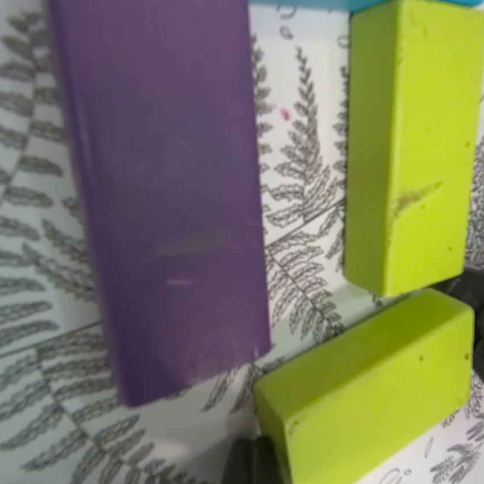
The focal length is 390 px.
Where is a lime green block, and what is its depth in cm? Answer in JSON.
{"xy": [417, 40], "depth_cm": 7.8}
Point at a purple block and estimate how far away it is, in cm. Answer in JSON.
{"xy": [150, 40], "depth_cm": 5.4}
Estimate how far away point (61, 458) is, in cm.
7.4
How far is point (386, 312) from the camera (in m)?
0.11
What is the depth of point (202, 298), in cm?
6.5
